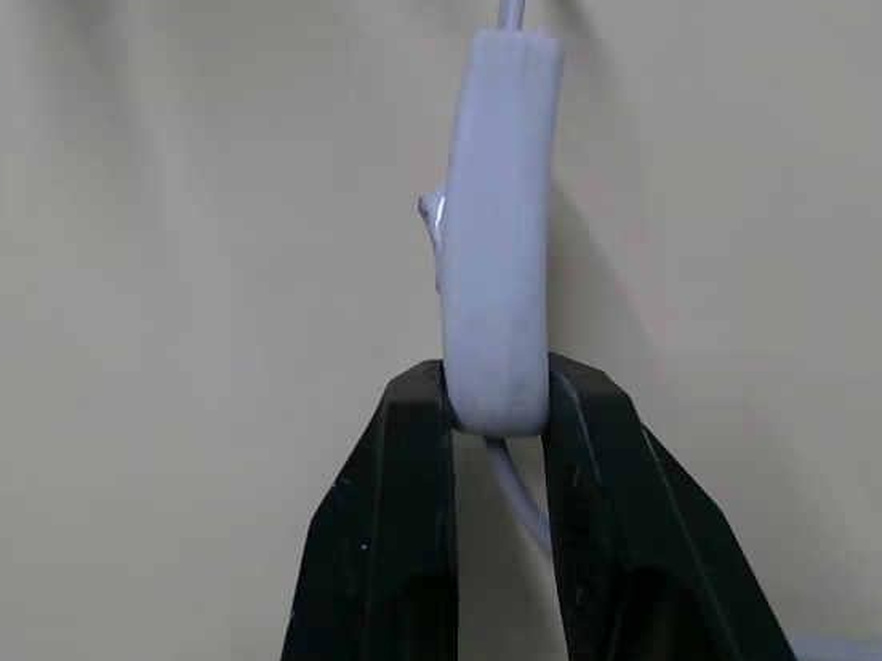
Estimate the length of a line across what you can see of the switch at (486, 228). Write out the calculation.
True span ≈ 5.6 cm
Opposite edges: (479, 432), (494, 31)
Span in the image = √((494 − 479)² + (432 − 31)²) = 401 px
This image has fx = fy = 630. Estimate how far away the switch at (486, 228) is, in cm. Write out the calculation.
Distance from the camera = focal length × true span ÷ span in the image = 630 × 5.6 ÷ 401 = 8.8 cm
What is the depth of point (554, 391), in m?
0.083
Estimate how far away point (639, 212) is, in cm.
12.4
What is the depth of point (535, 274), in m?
0.083
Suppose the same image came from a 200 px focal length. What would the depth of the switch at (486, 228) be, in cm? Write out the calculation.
Distance from the camera = focal length × true span ÷ span in the image = 200 × 5.6 ÷ 401 = 2.8 cm
